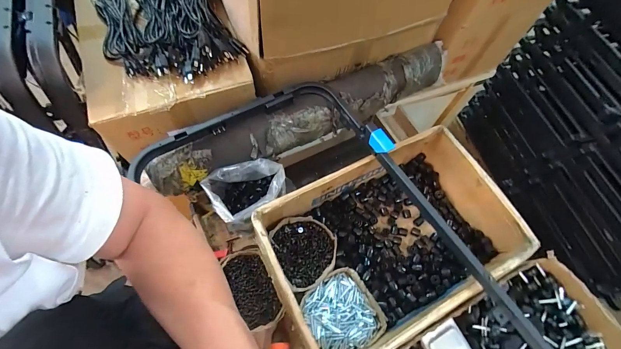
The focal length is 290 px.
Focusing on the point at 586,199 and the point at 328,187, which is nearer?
the point at 328,187

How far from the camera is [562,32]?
3.936 ft

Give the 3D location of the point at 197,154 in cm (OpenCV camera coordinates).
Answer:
(-25.2, -4.6, 65.3)

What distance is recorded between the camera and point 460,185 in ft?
2.457

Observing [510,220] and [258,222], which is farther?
[510,220]

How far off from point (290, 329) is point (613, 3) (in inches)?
63.53

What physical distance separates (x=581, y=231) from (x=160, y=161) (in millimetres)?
1536

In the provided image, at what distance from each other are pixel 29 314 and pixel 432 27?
917mm

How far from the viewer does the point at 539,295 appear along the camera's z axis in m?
0.660

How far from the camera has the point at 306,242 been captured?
2.302 feet

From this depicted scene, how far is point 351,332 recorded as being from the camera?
2.009 feet

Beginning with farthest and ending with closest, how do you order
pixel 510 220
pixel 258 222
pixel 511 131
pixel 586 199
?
1. pixel 511 131
2. pixel 586 199
3. pixel 510 220
4. pixel 258 222

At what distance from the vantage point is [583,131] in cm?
104.6

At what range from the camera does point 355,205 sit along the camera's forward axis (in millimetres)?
794

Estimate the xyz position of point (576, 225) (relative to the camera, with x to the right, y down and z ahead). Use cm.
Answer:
(107.7, 20.7, 118.3)

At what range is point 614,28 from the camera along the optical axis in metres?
1.202

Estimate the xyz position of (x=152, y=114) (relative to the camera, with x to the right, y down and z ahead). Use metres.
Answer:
(-0.333, -0.127, 0.617)

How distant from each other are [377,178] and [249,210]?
37.2 cm

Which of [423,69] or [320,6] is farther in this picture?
[423,69]

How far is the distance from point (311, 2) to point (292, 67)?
147 millimetres

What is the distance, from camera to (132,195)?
0.326 metres

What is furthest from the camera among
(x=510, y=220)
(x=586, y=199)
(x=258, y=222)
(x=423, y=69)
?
(x=586, y=199)

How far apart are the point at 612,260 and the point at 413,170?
0.969 metres
